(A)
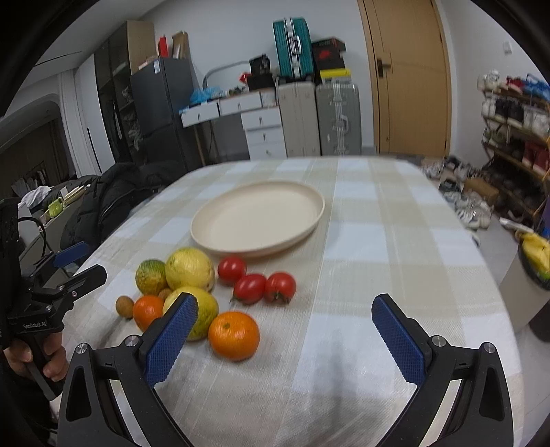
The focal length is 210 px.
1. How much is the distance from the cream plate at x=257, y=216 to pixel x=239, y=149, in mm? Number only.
2414
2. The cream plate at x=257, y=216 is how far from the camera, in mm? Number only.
349
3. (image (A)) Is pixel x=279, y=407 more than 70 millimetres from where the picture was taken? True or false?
True
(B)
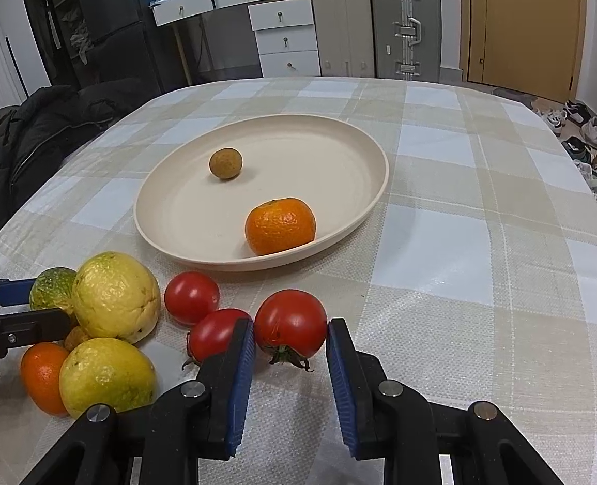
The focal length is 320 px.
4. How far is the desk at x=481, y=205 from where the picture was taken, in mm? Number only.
233
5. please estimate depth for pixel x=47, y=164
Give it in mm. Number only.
608
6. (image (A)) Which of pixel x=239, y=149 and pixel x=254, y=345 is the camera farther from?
pixel x=239, y=149
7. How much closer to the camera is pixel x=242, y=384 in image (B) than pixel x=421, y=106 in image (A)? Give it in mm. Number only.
1806
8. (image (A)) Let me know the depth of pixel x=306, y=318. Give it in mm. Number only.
191
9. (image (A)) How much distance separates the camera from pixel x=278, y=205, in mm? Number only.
368
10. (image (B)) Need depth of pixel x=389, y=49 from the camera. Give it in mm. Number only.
1512
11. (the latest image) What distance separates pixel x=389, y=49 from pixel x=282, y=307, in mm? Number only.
1869
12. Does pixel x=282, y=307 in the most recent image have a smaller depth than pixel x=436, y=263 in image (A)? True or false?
True
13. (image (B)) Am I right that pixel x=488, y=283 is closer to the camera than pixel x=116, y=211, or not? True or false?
True
